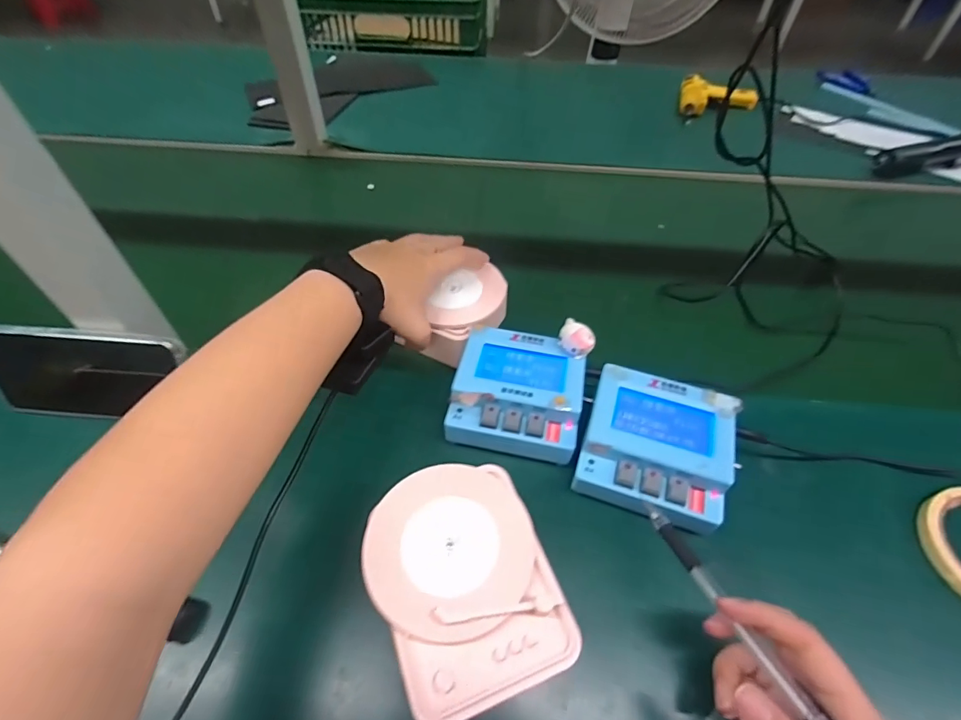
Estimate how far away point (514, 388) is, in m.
0.355
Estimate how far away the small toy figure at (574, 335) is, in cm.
37.4
